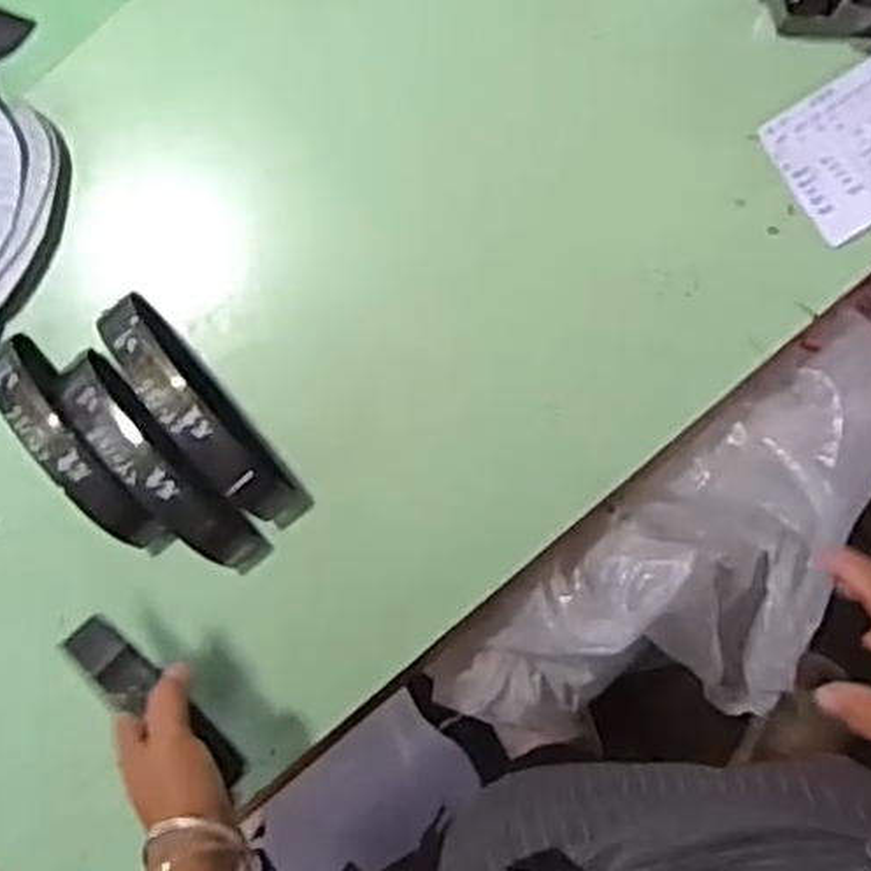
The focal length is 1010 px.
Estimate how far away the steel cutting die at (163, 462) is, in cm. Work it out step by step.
Edges: (66, 368), (247, 570)
Actual size ≈ 19.5 cm
Size in the image = sqrt((247 - 66)^2 + (570 - 368)^2) = 271 px
Distance from the camera = focal length * actual size / size in the image = 1010 * 19.5 / 271 = 72.7 cm
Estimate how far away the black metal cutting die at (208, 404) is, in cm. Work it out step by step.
Edges: (110, 307), (289, 525)
Actual size ≈ 20.5 cm
Size in the image = sqrt((289 - 110)^2 + (525 - 307)^2) = 282 px
Distance from the camera = focal length * actual size / size in the image = 1010 * 20.5 / 282 = 73.4 cm
